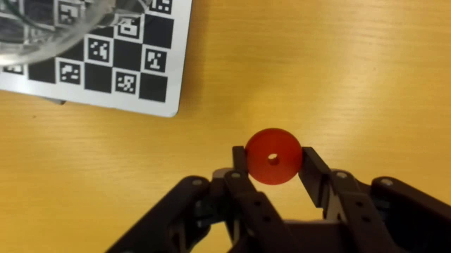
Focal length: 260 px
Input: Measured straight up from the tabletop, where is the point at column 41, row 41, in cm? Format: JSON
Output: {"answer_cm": 2.1}
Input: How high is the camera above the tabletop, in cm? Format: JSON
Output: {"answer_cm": 20.8}
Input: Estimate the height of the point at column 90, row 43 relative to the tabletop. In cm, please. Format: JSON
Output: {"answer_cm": 1.9}
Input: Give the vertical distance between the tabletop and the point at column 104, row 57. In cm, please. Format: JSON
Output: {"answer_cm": 2.0}
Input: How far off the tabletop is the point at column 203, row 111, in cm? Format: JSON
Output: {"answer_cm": 0.0}
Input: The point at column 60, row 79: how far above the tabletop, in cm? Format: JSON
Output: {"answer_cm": 2.1}
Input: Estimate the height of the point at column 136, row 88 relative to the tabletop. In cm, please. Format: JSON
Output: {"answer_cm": 2.1}
